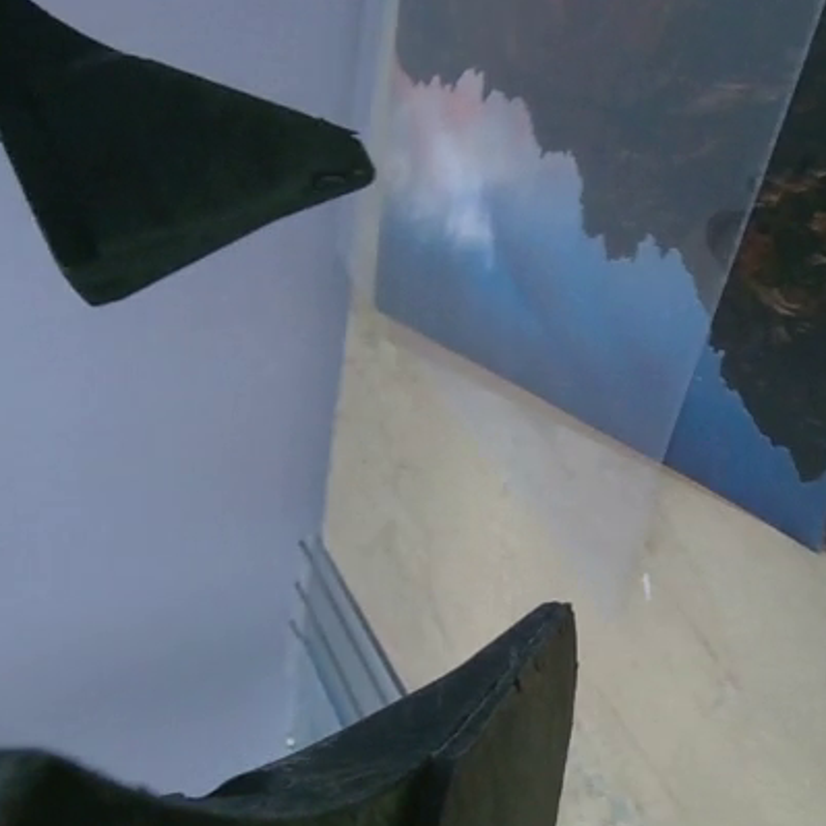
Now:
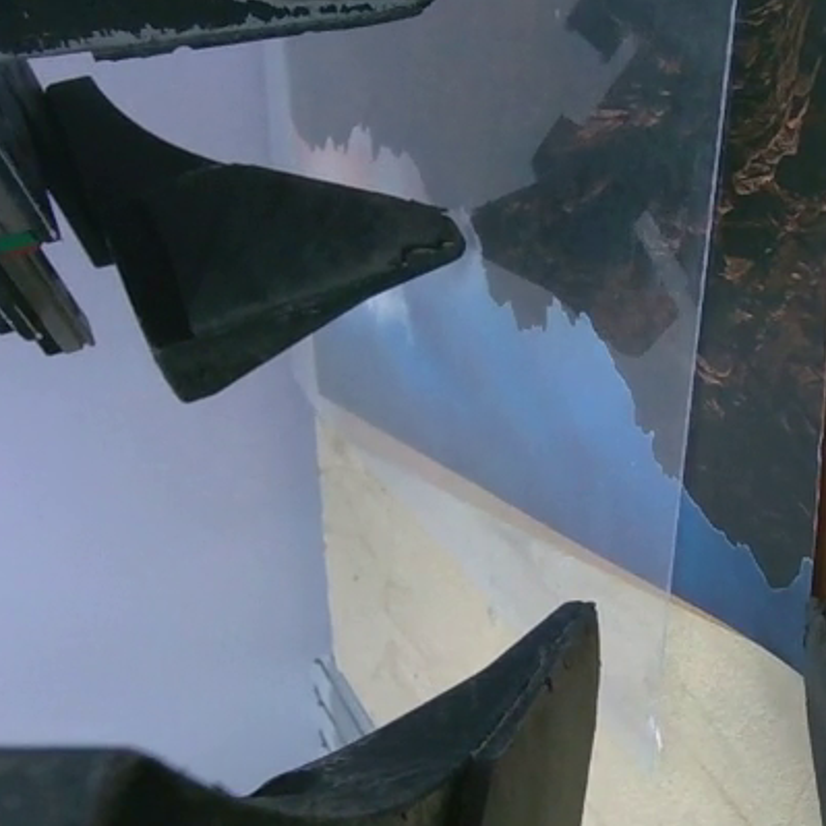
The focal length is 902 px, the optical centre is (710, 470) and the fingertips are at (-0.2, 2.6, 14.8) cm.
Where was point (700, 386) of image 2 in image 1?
[772, 315]
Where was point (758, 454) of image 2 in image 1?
[813, 372]
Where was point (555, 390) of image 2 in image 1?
[632, 312]
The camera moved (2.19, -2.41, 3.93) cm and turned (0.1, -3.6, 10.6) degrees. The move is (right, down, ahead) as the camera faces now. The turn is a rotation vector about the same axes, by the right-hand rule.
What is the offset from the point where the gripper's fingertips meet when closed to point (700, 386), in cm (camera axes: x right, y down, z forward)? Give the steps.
Same point in image 1: (772, 315)
Lens distortion: small
With the camera's turn undone = (772, 315) rotated by (-0.1, 3.6, -10.6) degrees = (799, 302)
Shift in x = 799 − 700 = 99 px
Pixels from centre = 799 − 710 = 89 px
Depth = (focal length × move right − pixels from centre × move ahead) ÷ shift = (902 × 2.19 − 89 × 3.93) ÷ 99 = (1975.38 − 349.77) ÷ 99 = 1625.61 ÷ 99 = 16.4 cm
Right of the camera = (x − centre x) × depth ÷ focal length = (700 − 710) × 16.4 ÷ 902 = -0.2 cm
Down from the camera = (y − centre y) × depth ÷ focal length = (386 − 470) × 16.4 ÷ 902 = -1.5 cm
Offset = (right, down, depth) − fingertips = (-0.2, -1.5, 16.4) − (-0.2, 2.6, 14.8) = (0.0, -4.1, 1.6) cm
Is that point where the fingertips would close? no
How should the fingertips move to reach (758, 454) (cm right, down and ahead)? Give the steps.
Same point in image 1: (813, 372)
Lens distortion: small
With the camera's turn undone = (813, 372) rotated by (-0.1, 3.6, -10.6) degrees = (851, 350)
Shift in y = 350 − 454 = -104 px
Pixels from centre = 350 − 470 = -120 px
Depth = (focal length × move down − pixels from centre × move ahead) ÷ shift = (902 × (-2.41) − (-120) × 3.93) ÷ (-104) = (-2173.82 − (-471.6)) ÷ (-104) = -1702.22 ÷ (-104) = 16.4 cm
Right of the camera = (x − centre x) × depth ÷ focal length = (758 − 710) × 16.4 ÷ 902 = 0.9 cm
Down from the camera = (y − centre y) × depth ÷ focal length = (454 − 470) × 16.4 ÷ 902 = -0.3 cm
Offset = (right, down, depth) − fingertips = (0.9, -0.3, 16.4) − (-0.2, 2.6, 14.8) = (1.1, -2.9, 1.6) cm
Is that point where the fingertips would close? no
